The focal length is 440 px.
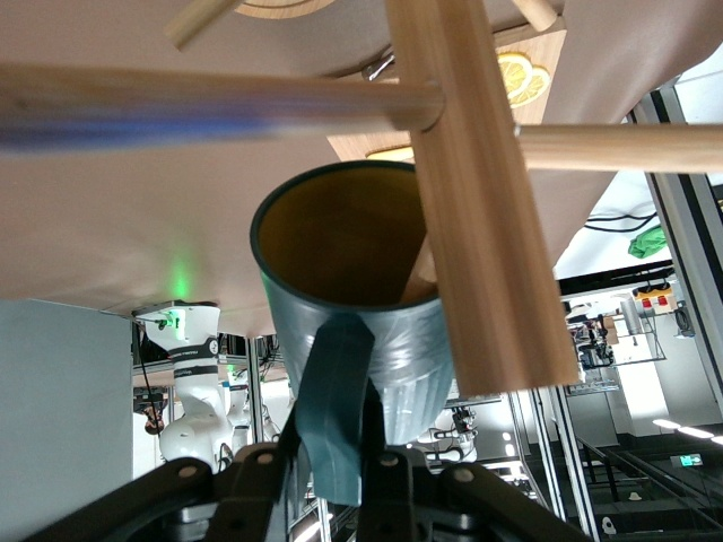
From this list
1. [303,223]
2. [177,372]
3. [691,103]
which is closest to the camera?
[303,223]

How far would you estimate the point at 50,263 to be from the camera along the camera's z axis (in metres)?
0.74

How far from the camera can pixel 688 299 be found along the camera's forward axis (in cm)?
45.9

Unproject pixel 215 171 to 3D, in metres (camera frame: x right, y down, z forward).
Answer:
(-0.184, -0.128, 0.535)

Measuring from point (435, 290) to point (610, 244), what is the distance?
4.130 feet

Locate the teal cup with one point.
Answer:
[350, 305]

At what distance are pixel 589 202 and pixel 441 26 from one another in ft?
2.77

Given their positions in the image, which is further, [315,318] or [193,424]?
[193,424]

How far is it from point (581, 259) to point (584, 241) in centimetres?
22.8

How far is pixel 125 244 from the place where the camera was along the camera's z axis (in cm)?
71.4

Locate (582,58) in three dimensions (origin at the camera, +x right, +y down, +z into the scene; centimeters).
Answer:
(21.0, -21.1, 42.0)

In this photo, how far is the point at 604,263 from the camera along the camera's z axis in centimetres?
142.9

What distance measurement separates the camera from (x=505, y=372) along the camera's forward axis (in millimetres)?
79

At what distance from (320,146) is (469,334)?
470 millimetres

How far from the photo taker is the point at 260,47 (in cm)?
36.2

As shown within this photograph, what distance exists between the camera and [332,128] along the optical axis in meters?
0.08

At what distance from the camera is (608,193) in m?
0.81

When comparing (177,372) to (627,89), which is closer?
(627,89)
